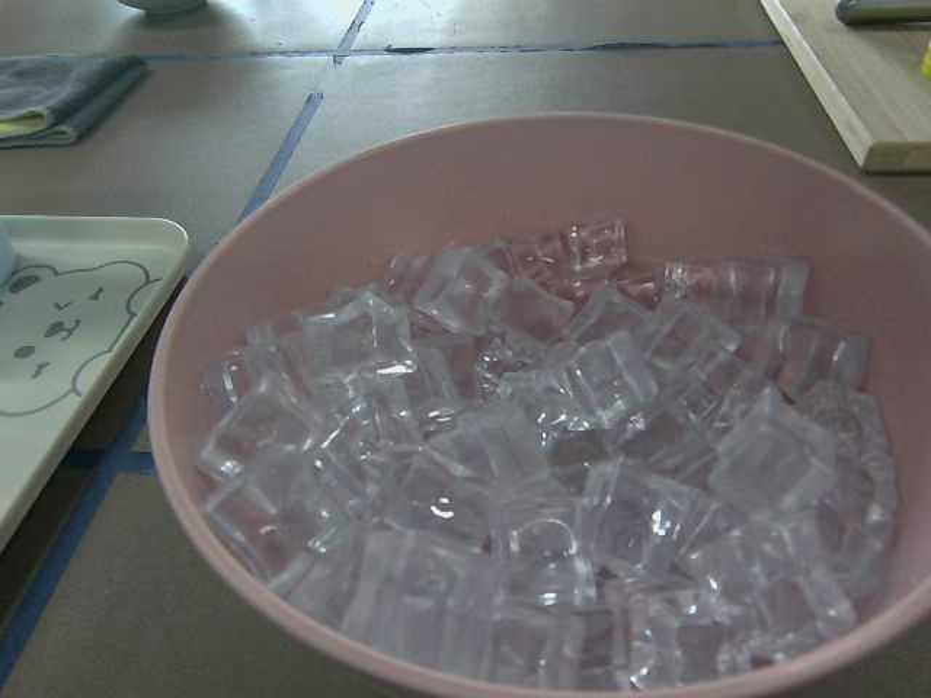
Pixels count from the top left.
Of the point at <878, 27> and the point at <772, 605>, the point at <878, 27> is lower.
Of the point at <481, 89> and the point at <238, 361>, the point at <481, 89> is lower.
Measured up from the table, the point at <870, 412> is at 5.9 cm.
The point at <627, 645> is 6.3 cm above the table.
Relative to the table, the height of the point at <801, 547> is 6.9 cm.
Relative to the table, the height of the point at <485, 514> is 7.2 cm.
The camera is 20.9 cm above the table.
